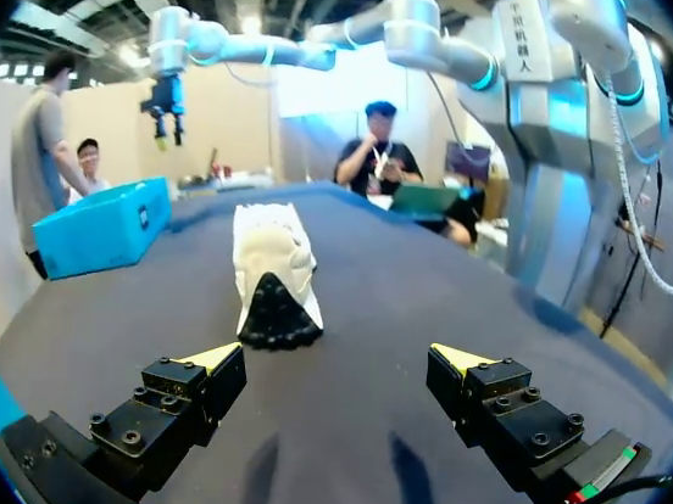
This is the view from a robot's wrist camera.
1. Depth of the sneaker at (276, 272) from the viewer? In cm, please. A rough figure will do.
22
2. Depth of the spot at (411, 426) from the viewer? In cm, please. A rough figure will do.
16
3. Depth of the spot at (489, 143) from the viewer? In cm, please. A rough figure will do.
241
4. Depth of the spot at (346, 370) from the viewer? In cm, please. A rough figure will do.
22
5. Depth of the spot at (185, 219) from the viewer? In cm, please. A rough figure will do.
67
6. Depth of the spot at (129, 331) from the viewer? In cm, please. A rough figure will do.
24
